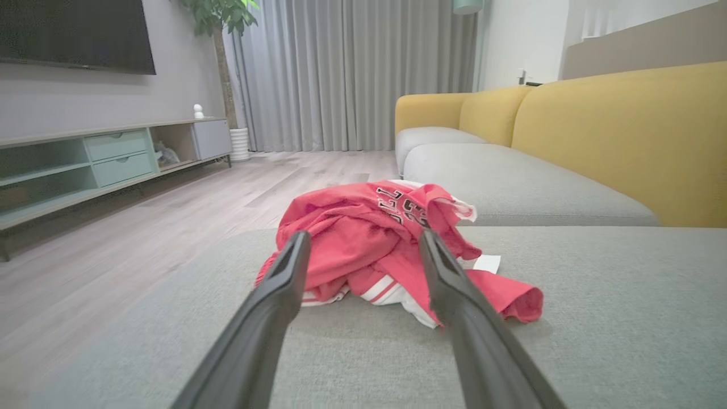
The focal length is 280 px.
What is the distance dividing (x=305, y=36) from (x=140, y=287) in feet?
11.01

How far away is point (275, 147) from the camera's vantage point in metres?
3.78

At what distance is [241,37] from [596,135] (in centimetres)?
384.6

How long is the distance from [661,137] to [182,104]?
10.618ft

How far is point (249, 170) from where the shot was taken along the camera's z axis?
2.68 meters

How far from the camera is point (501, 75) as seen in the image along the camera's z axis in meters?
2.48

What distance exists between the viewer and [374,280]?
0.877 ft

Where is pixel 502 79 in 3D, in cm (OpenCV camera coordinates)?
(123.9, -123.2, 245.2)

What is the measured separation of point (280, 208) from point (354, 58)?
8.353 ft

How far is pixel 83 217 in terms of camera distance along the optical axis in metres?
1.62

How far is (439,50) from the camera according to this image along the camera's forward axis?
3.25 meters

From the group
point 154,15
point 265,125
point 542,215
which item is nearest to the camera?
point 542,215

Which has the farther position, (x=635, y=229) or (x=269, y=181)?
(x=269, y=181)

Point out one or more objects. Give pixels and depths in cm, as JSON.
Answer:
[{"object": "yellow backrest", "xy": [625, 130], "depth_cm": 79.1}, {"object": "garment", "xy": [369, 245], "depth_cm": 25.3}]

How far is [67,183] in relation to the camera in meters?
1.52

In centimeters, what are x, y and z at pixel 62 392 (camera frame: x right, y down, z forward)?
(-25.2, 14.6, 21.3)

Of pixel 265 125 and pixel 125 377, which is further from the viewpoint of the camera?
pixel 265 125

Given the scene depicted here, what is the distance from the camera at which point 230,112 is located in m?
3.00
